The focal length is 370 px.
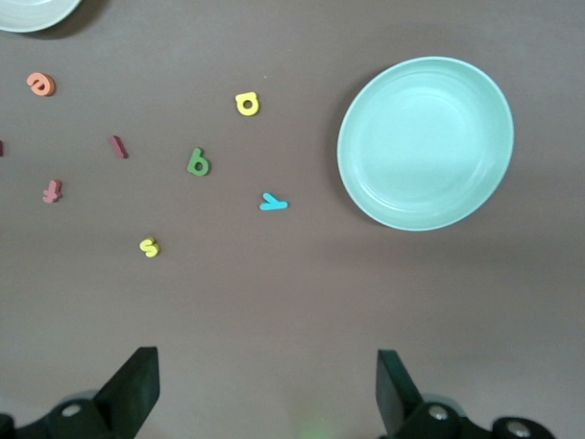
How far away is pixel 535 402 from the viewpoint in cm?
56.7

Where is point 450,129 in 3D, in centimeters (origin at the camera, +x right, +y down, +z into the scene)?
(18.7, -10.6, 43.5)

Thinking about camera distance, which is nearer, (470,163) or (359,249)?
(470,163)

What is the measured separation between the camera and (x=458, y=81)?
41.1cm

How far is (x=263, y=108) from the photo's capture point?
44.3 centimetres

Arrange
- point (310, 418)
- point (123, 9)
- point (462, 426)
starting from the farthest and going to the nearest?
1. point (310, 418)
2. point (123, 9)
3. point (462, 426)

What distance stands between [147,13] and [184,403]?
0.565 m

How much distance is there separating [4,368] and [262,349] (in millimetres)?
423

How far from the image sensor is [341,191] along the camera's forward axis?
0.472 meters

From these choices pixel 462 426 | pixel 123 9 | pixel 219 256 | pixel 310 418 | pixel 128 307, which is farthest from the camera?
pixel 310 418

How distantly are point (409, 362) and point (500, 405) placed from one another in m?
0.170

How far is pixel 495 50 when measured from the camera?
0.411 metres

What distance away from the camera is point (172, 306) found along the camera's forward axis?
543 mm

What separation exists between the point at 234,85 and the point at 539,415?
2.188 ft

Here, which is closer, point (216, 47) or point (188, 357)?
point (216, 47)

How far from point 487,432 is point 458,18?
0.429 meters

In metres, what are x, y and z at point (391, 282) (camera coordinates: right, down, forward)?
(0.137, 0.088, 0.512)

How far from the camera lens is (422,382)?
0.566m

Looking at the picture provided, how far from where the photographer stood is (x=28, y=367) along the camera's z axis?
59.4 cm

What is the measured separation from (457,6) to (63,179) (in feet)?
1.696

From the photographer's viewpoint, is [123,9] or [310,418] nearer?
[123,9]

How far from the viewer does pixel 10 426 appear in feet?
0.357

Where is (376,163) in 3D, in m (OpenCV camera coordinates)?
(0.102, -0.068, 0.453)
